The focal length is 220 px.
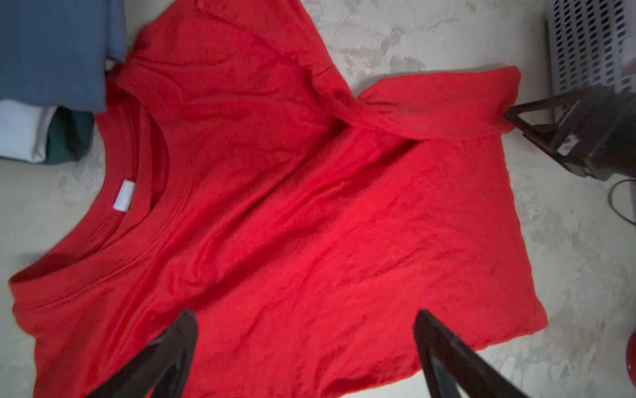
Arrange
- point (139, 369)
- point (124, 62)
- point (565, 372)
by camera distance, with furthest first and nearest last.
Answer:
1. point (565, 372)
2. point (124, 62)
3. point (139, 369)

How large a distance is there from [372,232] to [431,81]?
0.699 ft

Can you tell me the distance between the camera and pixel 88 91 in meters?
0.173

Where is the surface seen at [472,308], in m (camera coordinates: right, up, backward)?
(0.226, -0.147, -0.300)

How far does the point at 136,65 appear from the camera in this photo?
205mm

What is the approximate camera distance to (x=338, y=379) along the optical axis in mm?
244

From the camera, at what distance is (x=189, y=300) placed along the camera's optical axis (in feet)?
0.704

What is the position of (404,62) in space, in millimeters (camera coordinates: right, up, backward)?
(140, 171, -312)

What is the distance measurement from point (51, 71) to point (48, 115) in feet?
0.132

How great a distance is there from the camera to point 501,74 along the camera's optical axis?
1.093ft

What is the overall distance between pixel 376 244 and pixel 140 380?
9.79 inches

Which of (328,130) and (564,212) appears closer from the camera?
(328,130)

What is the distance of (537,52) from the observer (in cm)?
38.9

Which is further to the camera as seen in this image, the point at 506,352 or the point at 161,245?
the point at 506,352

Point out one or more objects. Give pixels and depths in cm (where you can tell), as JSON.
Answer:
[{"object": "white t-shirt", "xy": [21, 131]}, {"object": "dark green t-shirt", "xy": [69, 138], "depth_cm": 19.3}, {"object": "white neck label", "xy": [123, 196], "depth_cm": 20.6}]

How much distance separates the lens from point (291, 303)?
9.38 inches

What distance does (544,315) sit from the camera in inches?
12.89

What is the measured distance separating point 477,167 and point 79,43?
0.456 m
